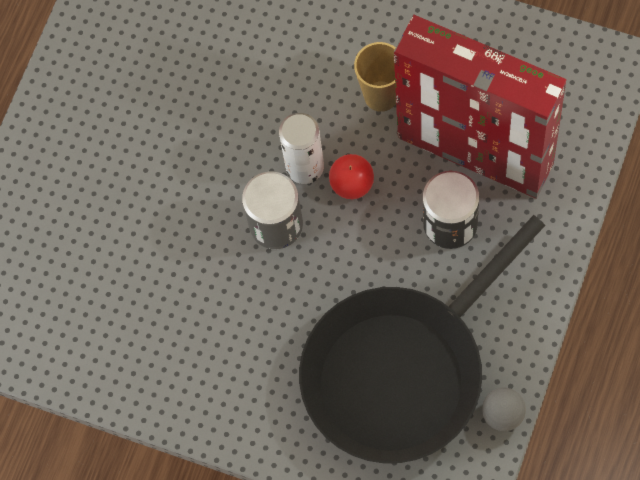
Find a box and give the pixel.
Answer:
(477, 106)

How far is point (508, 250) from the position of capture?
8.642 feet

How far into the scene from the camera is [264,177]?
2639mm

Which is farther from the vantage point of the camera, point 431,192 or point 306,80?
point 306,80

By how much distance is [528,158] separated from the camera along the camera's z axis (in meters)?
2.606

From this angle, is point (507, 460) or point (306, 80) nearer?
point (507, 460)

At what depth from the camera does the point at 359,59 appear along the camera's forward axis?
270.5 centimetres

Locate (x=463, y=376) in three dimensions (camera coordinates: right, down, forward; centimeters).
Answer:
(19.0, 18.1, 263.7)

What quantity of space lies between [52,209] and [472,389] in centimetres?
63.5

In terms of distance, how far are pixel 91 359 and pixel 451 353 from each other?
1.586ft

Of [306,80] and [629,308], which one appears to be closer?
[306,80]

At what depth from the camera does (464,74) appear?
2.481m

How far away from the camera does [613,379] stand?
345.8 cm

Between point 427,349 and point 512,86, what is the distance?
1.298 ft

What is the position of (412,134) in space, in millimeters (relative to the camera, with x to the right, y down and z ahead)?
(126, -144, 2726)

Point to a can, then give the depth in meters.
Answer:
[450, 209], 2.610 meters

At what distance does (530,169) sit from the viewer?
2637 mm

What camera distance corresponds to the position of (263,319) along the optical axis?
268.9cm

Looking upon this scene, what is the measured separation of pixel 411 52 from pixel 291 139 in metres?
0.227
